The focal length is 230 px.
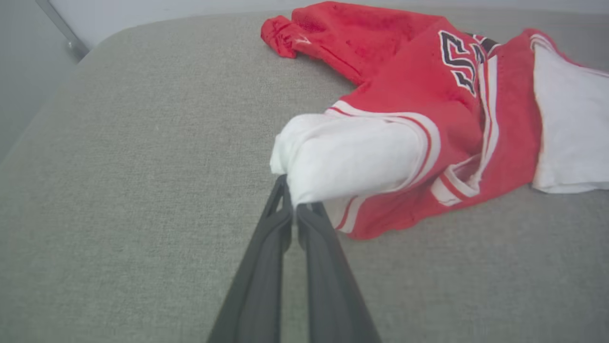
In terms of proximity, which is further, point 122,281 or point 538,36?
point 538,36

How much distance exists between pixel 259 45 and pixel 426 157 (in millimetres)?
252

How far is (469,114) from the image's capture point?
14.8cm

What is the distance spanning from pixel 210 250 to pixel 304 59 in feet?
0.711

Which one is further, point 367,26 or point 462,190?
point 367,26

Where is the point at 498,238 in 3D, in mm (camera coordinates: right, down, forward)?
(136, 51, 155)

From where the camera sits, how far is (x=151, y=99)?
0.803 ft

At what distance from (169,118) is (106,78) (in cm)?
13.8

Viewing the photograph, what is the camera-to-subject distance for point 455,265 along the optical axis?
150 mm

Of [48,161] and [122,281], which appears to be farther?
[48,161]

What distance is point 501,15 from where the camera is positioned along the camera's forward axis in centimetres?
31.4

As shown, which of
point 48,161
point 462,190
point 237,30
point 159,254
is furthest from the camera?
point 237,30

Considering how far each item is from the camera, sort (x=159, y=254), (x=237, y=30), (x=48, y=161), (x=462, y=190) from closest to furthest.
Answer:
(x=462, y=190), (x=159, y=254), (x=48, y=161), (x=237, y=30)

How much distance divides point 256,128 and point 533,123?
223 millimetres

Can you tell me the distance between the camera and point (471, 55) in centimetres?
19.2

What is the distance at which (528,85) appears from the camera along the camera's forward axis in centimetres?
17.8

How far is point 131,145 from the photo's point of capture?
0.212 metres

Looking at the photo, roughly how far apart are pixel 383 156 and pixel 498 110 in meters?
0.143

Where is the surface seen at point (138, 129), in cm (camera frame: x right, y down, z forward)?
(-15.8, -3.4, 22.2)

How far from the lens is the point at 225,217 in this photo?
171 millimetres

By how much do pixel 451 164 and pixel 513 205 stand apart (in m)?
0.080

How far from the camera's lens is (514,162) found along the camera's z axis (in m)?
0.165

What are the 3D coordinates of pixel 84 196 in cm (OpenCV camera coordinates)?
(-18.3, 2.7, 18.9)
